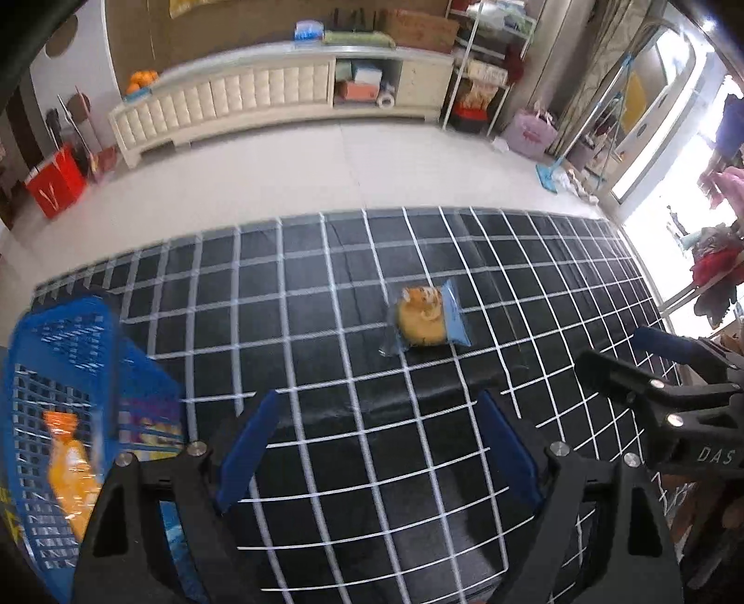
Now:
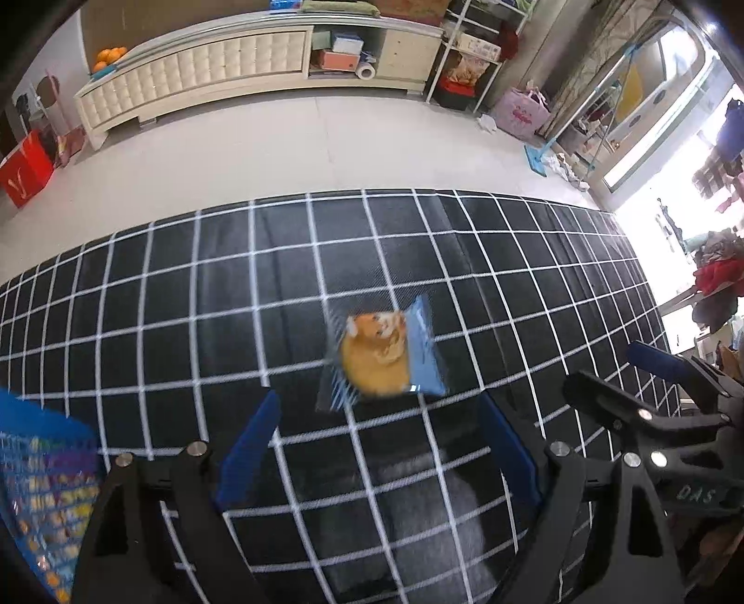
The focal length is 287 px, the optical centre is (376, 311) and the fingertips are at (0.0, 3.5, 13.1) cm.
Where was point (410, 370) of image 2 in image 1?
[446, 327]
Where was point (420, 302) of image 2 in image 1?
[449, 282]
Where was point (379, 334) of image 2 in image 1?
[424, 300]
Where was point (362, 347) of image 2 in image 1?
[412, 310]
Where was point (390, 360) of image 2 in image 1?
[432, 318]
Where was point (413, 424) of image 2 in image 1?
[448, 368]
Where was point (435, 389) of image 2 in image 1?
[464, 342]
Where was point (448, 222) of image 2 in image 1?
[467, 231]
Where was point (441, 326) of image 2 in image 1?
[465, 302]
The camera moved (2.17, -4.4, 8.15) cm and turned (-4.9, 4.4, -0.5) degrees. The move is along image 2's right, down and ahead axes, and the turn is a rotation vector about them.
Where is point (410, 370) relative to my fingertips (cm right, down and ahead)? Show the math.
Same point in image 1: (446, 327)
Lens distortion: small
With the camera's turn undone = (446, 327) rotated by (4.9, -4.4, 0.5) degrees = (423, 303)
Shift in y = 303 - 370 = -67 px
Pixels from centre = 303 - 311 = -8 px
Depth = (focal length × move down - pixels from centre × move ahead) / shift = (287 × (-4.4) - (-8) × 8.15) / (-67) = (-1262.8 - (-65.2)) / (-67) = -1197.6 / (-67) = 17.9 cm
Right of the camera ≈ 2.2 cm
Down from the camera ≈ 3.8 cm
From the fingertips = (right, down, depth) - fingertips = (2.2, 3.8, 17.9) - (0.0, 3.5, 13.1) = (2.2, 0.3, 4.8) cm
Between the fingers? no
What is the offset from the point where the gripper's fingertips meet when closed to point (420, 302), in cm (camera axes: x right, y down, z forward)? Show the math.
Same point in image 1: (449, 282)
Lens distortion: small
With the camera's turn undone = (449, 282) rotated by (4.9, -4.4, 0.5) degrees = (427, 258)
Shift in y = 258 - 302 = -44 px
Pixels from centre = 258 - 311 = -53 px
Depth = (focal length × move down - pixels from centre × move ahead) / shift = (287 × (-4.4) - (-53) × 8.15) / (-44) = (-1262.8 - (-431.95)) / (-44) = -830.85 / (-44) = 18.9 cm
Right of the camera = (x - centre x) × depth / focal length = (420 - 376) × 18.9 / 287 = 2.9 cm
Down from the camera = (y - centre y) × depth / focal length = (302 - 311) × 18.9 / 287 = -0.6 cm
From the fingertips = (right, down, depth) - fingertips = (2.9, -0.6, 18.9) - (0.0, 3.5, 13.1) = (2.9, -4.1, 5.8) cm
Between the fingers? no
